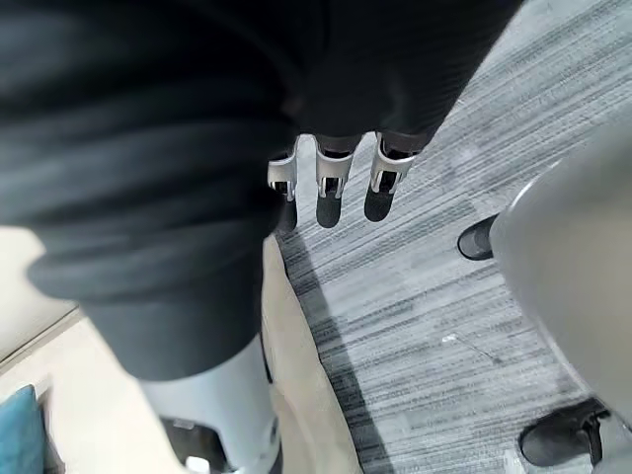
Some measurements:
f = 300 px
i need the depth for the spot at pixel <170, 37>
roughly 3.8 cm
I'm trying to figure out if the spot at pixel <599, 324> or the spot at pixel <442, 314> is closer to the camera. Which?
the spot at pixel <599, 324>
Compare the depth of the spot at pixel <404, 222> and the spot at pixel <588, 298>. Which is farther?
the spot at pixel <404, 222>
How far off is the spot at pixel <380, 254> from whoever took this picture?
roughly 61.2 cm
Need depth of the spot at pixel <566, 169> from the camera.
roughly 14.1 cm
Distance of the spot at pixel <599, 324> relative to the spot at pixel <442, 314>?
roughly 45.4 cm
